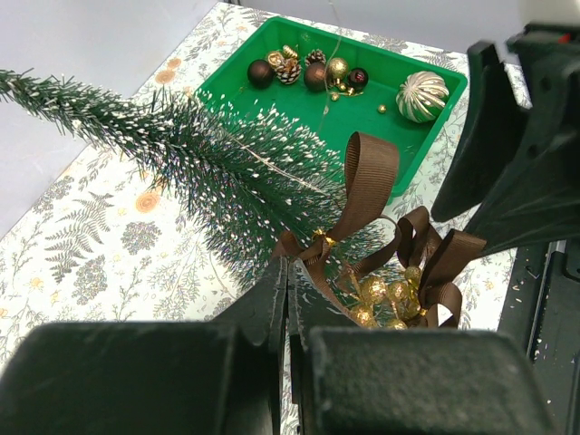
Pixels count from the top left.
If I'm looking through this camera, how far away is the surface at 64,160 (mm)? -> 604 millimetres
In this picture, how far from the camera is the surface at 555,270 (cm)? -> 44.6 centimetres
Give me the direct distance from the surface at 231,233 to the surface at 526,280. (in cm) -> 44.4 centimetres
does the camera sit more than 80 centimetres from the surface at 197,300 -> No
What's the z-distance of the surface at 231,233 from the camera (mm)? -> 178 millimetres
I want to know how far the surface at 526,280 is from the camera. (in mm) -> 457 millimetres
